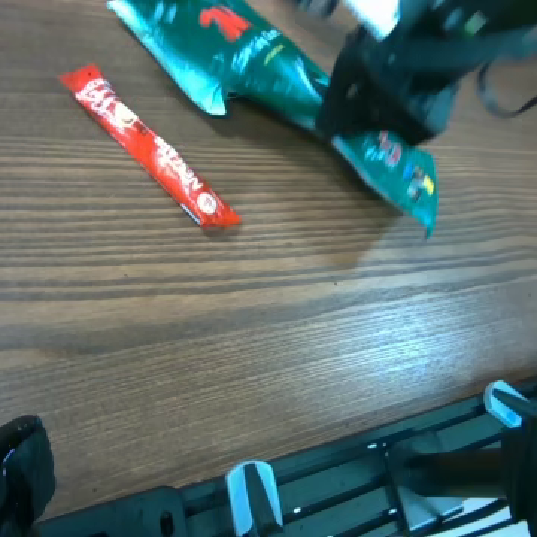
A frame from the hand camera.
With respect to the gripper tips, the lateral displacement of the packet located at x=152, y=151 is 9.0 cm left.
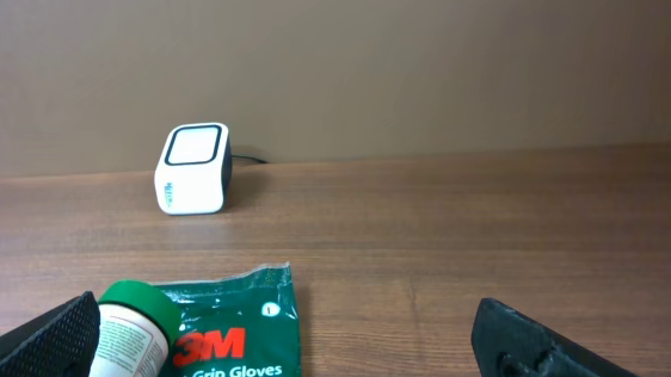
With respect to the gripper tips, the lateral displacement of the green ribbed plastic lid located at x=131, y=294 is 11.3 cm left.
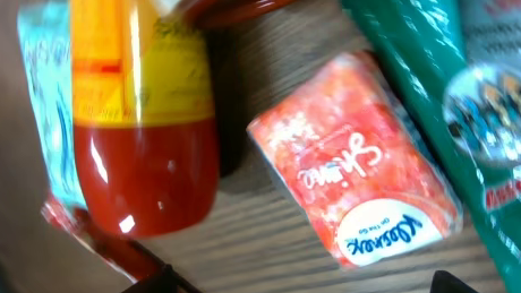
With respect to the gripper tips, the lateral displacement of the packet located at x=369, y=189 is 2.4 cm right.
